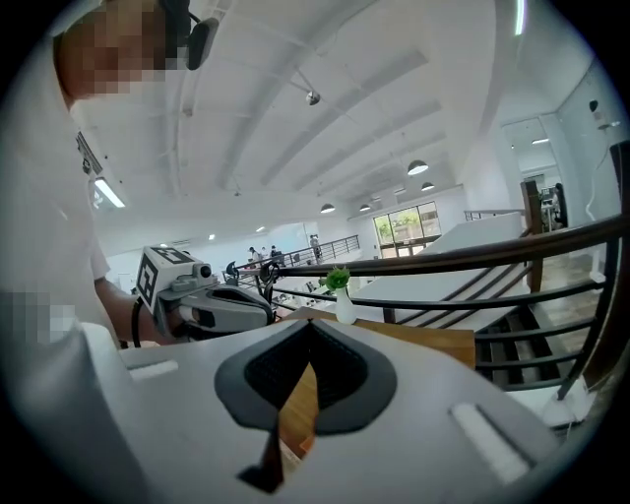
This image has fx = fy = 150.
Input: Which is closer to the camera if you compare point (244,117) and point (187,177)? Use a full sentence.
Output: Between point (244,117) and point (187,177), the lens is nearest to point (244,117).
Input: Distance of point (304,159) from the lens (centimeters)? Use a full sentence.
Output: From the viewpoint of this photo, point (304,159) is 426 cm away.
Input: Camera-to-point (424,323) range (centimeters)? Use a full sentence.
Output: Point (424,323) sits 167 cm from the camera.
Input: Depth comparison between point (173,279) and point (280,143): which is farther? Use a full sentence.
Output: Between point (173,279) and point (280,143), the more distant from the lens is point (280,143).
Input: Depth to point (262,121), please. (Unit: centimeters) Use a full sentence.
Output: From the lens, point (262,121) is about 227 cm away.
